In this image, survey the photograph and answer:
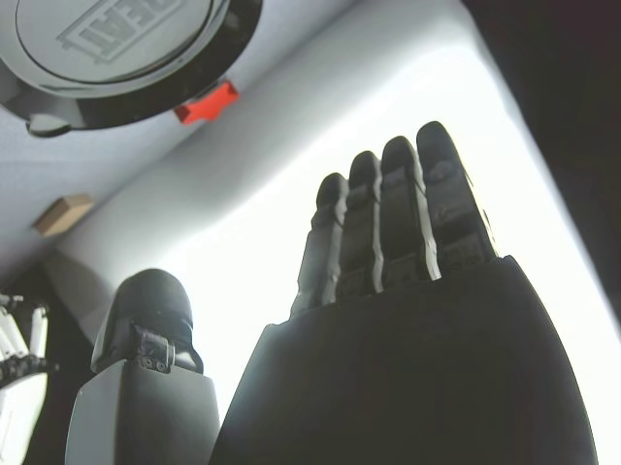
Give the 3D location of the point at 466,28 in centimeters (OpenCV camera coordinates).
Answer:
(14.2, -23.1, 33.5)

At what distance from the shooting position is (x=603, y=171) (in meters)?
0.388

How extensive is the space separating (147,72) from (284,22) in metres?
0.125

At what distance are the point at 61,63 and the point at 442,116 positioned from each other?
0.331m

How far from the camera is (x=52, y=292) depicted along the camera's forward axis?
50.7cm

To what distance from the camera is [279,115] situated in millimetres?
360

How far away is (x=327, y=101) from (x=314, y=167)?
7.2cm

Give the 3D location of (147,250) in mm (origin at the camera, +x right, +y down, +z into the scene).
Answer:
(-242, 5, 420)

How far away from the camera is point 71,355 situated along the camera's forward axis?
521 mm

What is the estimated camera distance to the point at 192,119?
303mm

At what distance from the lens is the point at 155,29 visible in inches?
7.76

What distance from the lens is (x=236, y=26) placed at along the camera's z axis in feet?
0.724

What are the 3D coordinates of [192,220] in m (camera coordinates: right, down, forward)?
(-0.177, -0.034, 0.405)

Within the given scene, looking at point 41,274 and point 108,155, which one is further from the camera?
point 41,274

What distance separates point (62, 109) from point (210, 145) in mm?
186

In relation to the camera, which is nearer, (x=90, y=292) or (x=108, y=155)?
(x=108, y=155)

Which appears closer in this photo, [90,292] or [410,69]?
[410,69]

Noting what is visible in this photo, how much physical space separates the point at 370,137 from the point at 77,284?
1.574 feet

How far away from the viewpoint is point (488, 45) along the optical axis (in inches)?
13.91

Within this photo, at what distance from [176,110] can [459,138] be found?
0.296 meters

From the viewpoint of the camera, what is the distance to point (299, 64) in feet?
1.122
